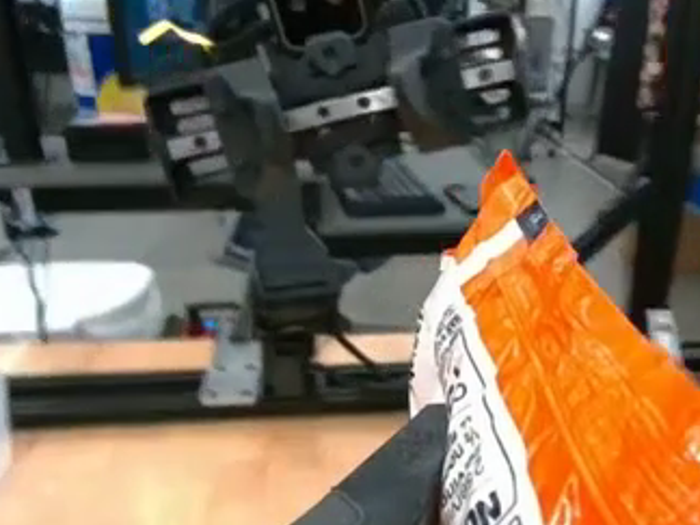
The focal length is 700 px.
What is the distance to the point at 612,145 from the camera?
4.83 meters

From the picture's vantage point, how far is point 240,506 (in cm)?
57.2

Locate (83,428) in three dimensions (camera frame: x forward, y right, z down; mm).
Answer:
(687, -244, 157)

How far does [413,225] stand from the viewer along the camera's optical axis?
108.8 centimetres

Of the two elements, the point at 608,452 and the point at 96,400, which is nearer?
the point at 608,452

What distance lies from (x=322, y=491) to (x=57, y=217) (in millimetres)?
721

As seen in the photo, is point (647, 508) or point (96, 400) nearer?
point (647, 508)

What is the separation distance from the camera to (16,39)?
1.03 m

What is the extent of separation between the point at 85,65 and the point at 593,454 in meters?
1.25

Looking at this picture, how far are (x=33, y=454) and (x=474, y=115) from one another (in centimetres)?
51.4

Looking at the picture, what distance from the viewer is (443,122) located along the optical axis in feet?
1.12

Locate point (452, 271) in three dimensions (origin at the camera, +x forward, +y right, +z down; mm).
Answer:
(118, 18, 2)

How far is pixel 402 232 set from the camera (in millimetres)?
1079

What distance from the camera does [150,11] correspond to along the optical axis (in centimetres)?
103.6

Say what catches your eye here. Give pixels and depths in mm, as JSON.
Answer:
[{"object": "held packet", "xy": [601, 443], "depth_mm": 67}]

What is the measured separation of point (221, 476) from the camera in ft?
2.00

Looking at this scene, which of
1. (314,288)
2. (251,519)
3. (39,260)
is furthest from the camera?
(39,260)

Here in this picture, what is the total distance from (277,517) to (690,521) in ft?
1.78
